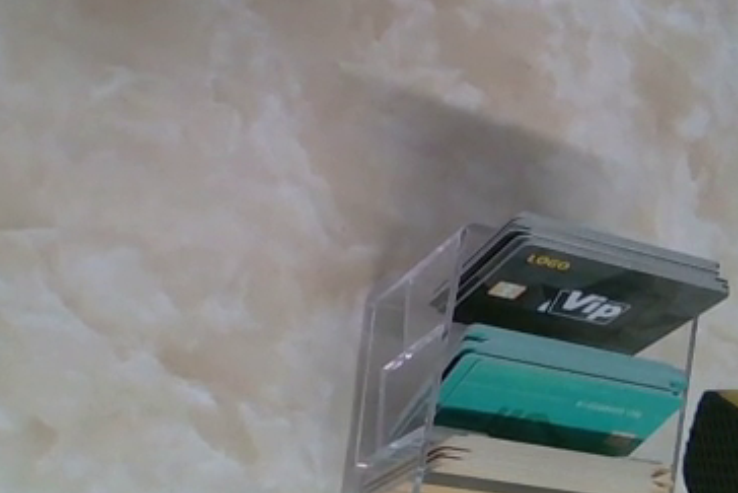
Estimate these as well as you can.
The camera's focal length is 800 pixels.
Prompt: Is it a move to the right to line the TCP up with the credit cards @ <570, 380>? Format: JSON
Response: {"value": true}

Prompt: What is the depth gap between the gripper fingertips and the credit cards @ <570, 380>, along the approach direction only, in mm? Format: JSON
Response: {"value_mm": 133}

